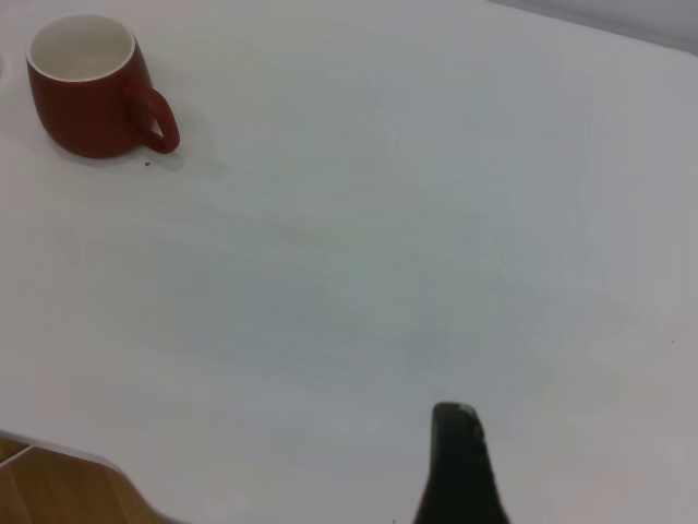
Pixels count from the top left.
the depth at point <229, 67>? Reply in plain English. 63.9 centimeters, roughly.
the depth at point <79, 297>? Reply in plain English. 50.3 centimeters, roughly.
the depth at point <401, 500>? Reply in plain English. 44.8 centimeters, roughly.
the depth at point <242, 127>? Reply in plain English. 60.1 centimeters, roughly.
